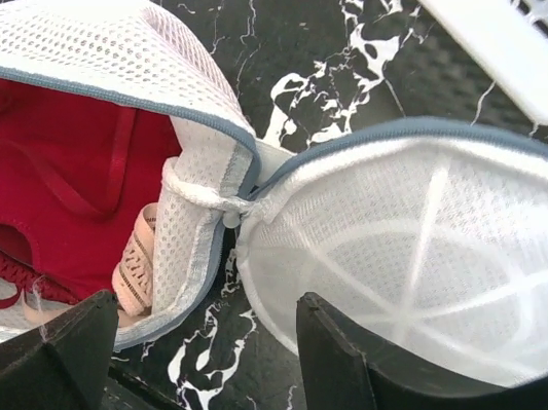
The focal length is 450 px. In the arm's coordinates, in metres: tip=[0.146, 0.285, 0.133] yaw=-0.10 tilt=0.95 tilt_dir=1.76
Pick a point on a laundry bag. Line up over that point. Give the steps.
Laundry bag: pixel (439, 219)
Spot straight below the gripper: (259, 288)
Offset right in the picture ≈ 0.075 m
Offset up in the picture ≈ 0.028 m
Picture right, in the arm's axes = (cos(yaw), sin(yaw)) = (cos(-0.10), sin(-0.10)) = (0.995, -0.100)
Picture up, in the arm's axes = (-sin(yaw), cos(yaw)) = (0.100, 0.995)
Move = offset right · picture right + offset up · picture up = 0.075 · (0.995, -0.100) + 0.028 · (0.100, 0.995) = (0.077, 0.020) m
Target = tip + move = (0.146, 0.285) + (0.077, 0.020) = (0.223, 0.305) m
Length of the move = √(0.077² + 0.020²) = 0.080 m
Lined up to begin with (within 0.02 m)? 0.080 ≥ 0.02, so no
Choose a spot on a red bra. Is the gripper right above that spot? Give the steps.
Red bra: pixel (12, 172)
Spot straight below the gripper: (259, 288)
Offset right in the picture ≈ -0.103 m
Offset up in the picture ≈ 0.054 m
Picture right, in the arm's axes = (cos(yaw), sin(yaw)) = (cos(-0.10), sin(-0.10)) = (0.995, -0.100)
Picture up, in the arm's axes = (-sin(yaw), cos(yaw)) = (0.100, 0.995)
Move = offset right · picture right + offset up · picture up = -0.103 · (0.995, -0.100) + 0.054 · (0.100, 0.995) = (-0.097, 0.064) m
Target = tip + move = (0.146, 0.285) + (-0.097, 0.064) = (0.049, 0.349) m
Length of the move = √((-0.097)² + 0.064²) = 0.116 m
Lined up (within 0.02 m)? 0.116 ≥ 0.02, so no
